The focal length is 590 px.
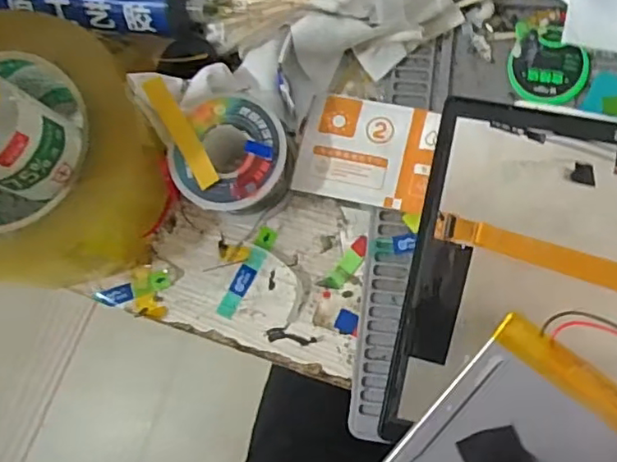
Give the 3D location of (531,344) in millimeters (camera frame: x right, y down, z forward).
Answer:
(63, 32, 158)

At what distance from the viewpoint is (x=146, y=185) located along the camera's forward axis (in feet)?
0.960

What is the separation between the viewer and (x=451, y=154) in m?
0.267

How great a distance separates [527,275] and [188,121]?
0.169 m

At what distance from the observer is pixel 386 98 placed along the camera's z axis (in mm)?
292

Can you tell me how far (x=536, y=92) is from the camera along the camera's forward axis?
0.276 m

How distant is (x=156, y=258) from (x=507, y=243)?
0.564 feet

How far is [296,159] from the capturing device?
0.967ft

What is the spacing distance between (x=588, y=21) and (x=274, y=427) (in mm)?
453

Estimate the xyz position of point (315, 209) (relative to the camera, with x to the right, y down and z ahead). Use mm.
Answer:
(4, -10, 296)

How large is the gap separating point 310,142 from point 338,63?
44mm

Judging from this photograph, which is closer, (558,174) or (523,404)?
(523,404)

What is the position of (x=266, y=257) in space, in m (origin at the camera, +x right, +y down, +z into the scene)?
(-0.019, 0.013, 0.295)

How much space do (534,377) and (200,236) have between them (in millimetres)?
192

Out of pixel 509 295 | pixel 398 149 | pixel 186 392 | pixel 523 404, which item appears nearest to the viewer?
pixel 523 404

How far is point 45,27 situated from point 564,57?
23.7cm

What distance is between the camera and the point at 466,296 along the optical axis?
0.835 ft

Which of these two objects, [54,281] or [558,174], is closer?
[558,174]

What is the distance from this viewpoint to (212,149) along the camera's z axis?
0.920ft

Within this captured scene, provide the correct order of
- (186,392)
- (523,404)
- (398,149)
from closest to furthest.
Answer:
1. (523,404)
2. (398,149)
3. (186,392)

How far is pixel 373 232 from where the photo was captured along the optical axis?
11.02 inches

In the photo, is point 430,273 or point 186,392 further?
point 186,392

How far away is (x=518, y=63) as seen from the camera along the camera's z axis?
28.1 cm
